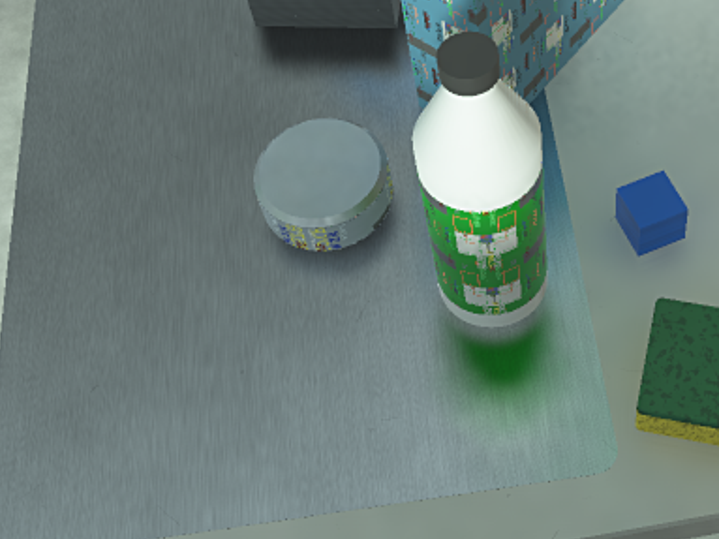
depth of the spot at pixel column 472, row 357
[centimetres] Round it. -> About 74 cm from the camera.
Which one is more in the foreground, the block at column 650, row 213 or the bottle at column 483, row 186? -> It's the bottle.
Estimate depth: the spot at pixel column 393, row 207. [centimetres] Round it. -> 80 cm or so.
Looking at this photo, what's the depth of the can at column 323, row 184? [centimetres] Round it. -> Close to 78 cm.
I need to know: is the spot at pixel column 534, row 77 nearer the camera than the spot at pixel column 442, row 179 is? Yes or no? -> No
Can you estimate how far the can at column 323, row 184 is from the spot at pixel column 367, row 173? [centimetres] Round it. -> It's about 3 cm.
